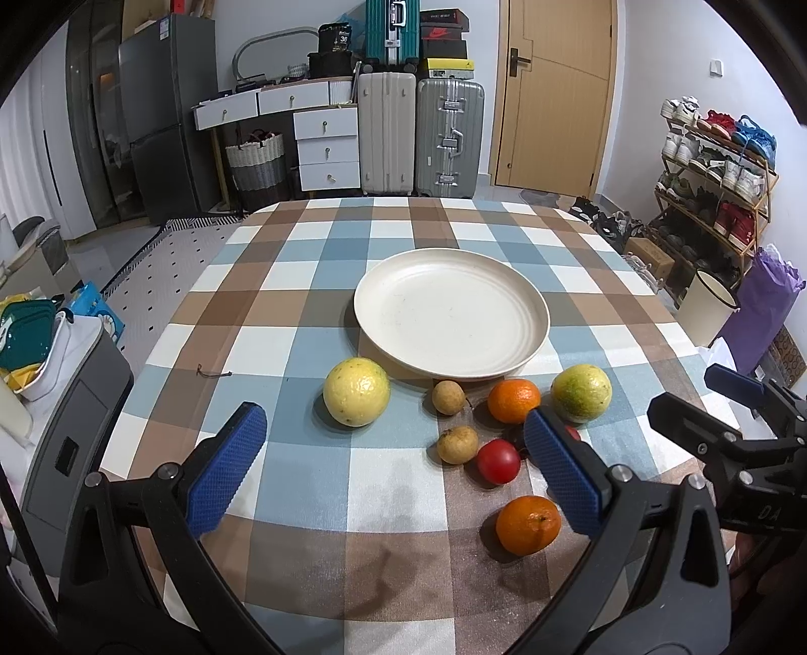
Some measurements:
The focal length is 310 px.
To grasp the large yellow fruit seen at x=356, y=391, what opening width is needed? Roughly is fine. Say it as you would aloud. five centimetres
Compare the depth of the cream plate and the large yellow fruit seen at x=356, y=391; which is closer to the camera? the large yellow fruit
When you look at this picture and think about how far things are from the camera, which would you say is nearer, the checked cloth or the yellow-green fruit seen at x=581, y=393? the yellow-green fruit
